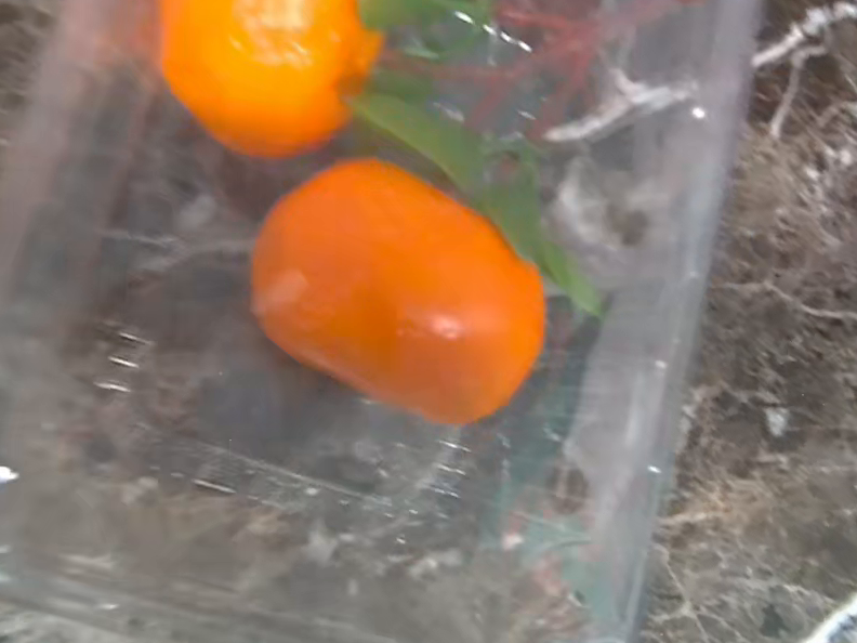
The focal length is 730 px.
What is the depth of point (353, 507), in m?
0.19
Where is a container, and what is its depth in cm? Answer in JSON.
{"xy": [143, 475], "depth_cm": 18.1}
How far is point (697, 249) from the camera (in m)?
0.23
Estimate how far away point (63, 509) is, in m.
0.17
